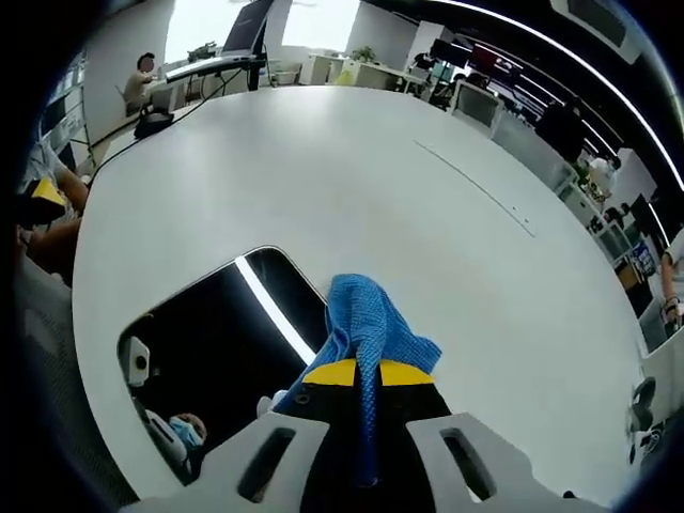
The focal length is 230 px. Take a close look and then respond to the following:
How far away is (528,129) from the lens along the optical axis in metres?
0.72

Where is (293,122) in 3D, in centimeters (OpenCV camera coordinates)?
(-10.7, -23.9, 33.0)

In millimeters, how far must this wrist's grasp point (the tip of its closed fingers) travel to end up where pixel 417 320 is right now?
48

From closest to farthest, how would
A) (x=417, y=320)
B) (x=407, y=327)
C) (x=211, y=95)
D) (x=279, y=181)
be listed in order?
1. (x=407, y=327)
2. (x=417, y=320)
3. (x=279, y=181)
4. (x=211, y=95)

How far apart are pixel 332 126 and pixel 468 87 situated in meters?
1.80

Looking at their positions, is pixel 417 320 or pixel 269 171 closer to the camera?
pixel 417 320

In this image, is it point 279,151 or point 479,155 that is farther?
point 479,155

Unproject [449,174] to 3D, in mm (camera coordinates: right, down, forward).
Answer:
(156, -141, 332)

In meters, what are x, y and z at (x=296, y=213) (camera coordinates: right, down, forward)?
(-0.053, -0.042, 0.196)

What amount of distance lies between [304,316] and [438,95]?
4.63m

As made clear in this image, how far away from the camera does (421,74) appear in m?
3.00

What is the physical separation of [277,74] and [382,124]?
180.52 inches

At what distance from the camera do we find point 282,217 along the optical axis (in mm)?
189

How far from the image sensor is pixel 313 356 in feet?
0.40

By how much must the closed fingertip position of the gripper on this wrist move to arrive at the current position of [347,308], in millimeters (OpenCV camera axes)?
(-16, -26, 4)

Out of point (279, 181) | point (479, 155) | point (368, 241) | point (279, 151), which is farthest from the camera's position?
point (479, 155)

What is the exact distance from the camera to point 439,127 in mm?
540

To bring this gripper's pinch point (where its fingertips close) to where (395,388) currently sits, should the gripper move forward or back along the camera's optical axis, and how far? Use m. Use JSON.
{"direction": "back", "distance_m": 0.053}

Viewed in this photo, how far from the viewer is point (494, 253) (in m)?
0.23

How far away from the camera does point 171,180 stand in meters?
0.19

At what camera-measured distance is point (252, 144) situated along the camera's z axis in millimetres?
258

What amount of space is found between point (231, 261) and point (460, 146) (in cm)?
55.4

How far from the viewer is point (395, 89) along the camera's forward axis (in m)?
3.40

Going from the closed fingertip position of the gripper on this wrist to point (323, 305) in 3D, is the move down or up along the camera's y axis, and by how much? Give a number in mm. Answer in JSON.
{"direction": "up", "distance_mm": 25}

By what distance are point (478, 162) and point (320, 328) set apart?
50.1 cm

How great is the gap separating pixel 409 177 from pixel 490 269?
6.25 inches

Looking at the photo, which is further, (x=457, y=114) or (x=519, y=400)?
(x=457, y=114)
